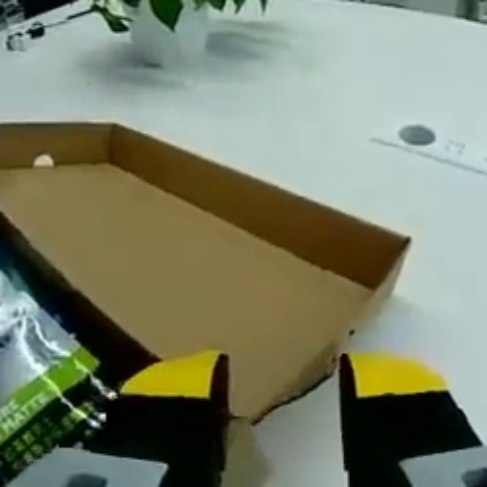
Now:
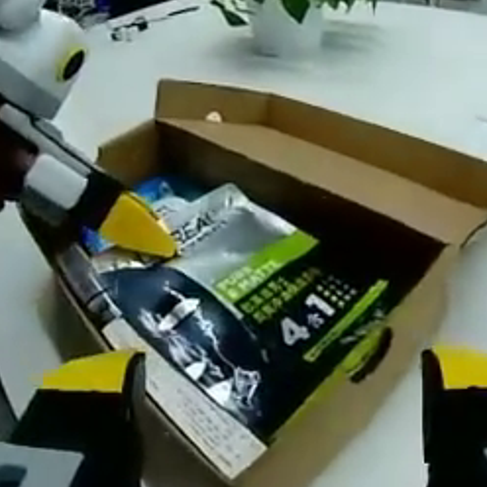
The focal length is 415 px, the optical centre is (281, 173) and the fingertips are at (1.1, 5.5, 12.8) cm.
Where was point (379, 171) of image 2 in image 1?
[239, 233]
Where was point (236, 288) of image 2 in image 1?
out of view
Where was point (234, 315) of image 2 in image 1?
out of view
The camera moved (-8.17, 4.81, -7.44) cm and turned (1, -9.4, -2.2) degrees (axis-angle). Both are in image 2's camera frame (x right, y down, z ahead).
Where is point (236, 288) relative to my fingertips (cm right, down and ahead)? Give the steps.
In image 1: out of view, so can't triangulate
Depth ≈ 22.1 cm
Right of the camera ≈ -2.5 cm
Down from the camera ≈ 6.3 cm
Offset = (right, down, depth) − fingertips = (-2.5, 6.3, 22.1) − (1.1, 5.5, 12.8) = (-3.6, 0.8, 9.3) cm
Is that point where the fingertips would close? no
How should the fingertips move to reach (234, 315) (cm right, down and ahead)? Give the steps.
In image 1: out of view, so can't triangulate
Depth ≈ 20.6 cm
Right of the camera ≈ -2.4 cm
Down from the camera ≈ 7.4 cm
Offset = (right, down, depth) − fingertips = (-2.4, 7.4, 20.6) − (1.1, 5.5, 12.8) = (-3.5, 1.9, 7.8) cm
Is that point where the fingertips would close? no
